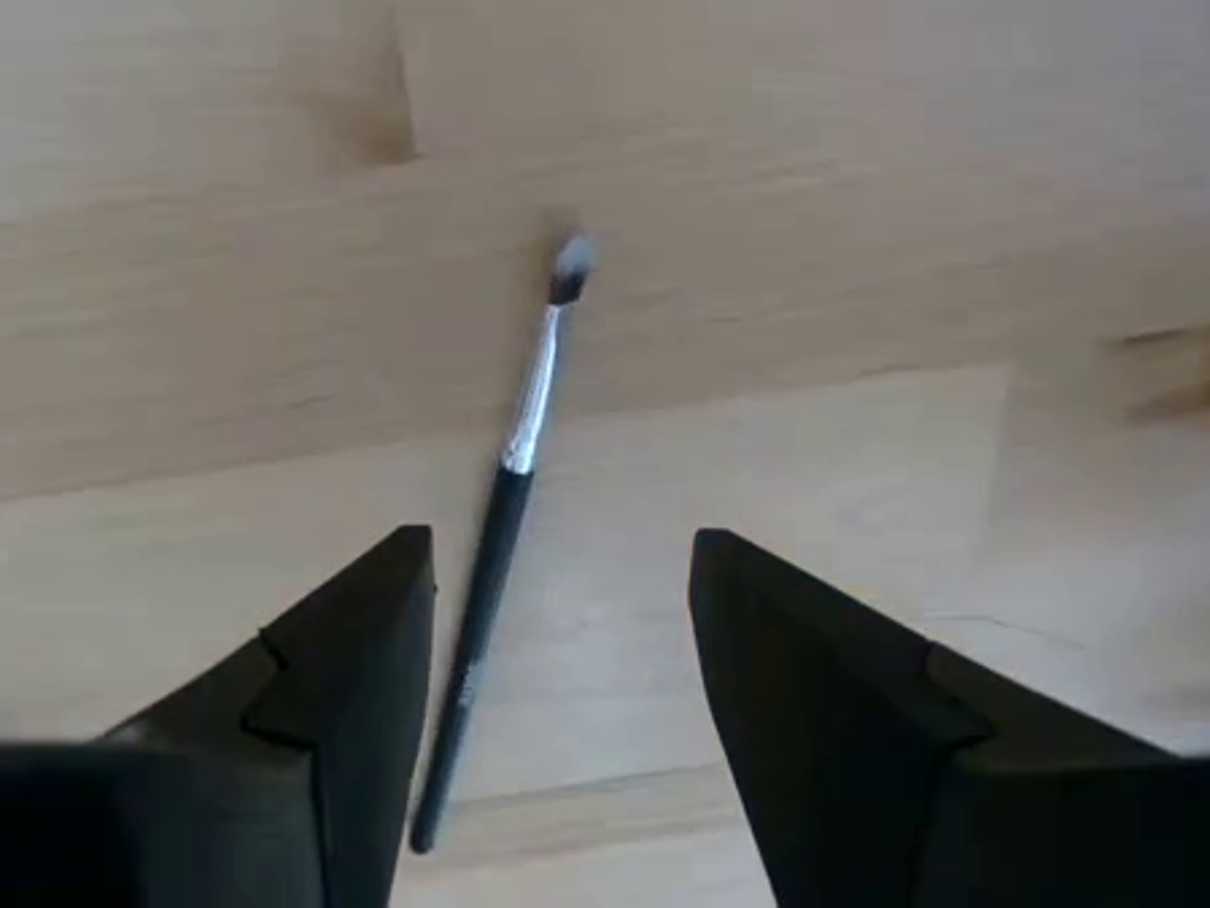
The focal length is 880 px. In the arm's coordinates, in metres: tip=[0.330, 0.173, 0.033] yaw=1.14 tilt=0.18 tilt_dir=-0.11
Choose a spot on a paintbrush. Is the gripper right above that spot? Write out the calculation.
Paintbrush: pixel (513, 478)
Going straight down, the gripper lands at: (537, 393)
Offset right in the image ≈ -0.004 m
Offset up in the image ≈ -0.016 m
Image right, in the arm's axes = (cos(yaw), sin(yaw)) = (cos(1.14), sin(1.14)) = (0.418, 0.909)
Image up, in the arm's axes = (-sin(yaw), cos(yaw)) = (-0.909, 0.418)
Move = offset right × image right + offset up × image up = -0.004 × (0.418, 0.909) + (-0.016) × (-0.909, 0.418) = (0.013, -0.010) m
New position = tip + move = (0.330, 0.173) + (0.013, -0.010) = (0.343, 0.163) m
Length of the move = √(0.013² + (-0.010)²) = 0.016 m
Lined up (within 0.02 m)? 0.016 < 0.02, so yes
